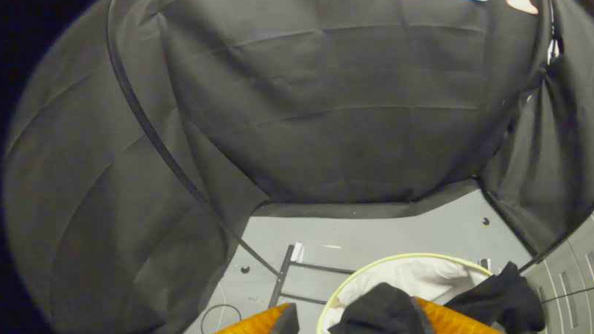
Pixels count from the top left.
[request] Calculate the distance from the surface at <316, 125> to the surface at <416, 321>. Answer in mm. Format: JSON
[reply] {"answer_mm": 818}
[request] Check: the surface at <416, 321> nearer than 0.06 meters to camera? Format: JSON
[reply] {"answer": false}
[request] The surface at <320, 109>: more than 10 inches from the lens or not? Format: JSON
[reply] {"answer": true}
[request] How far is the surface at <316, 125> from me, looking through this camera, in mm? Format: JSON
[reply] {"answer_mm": 866}
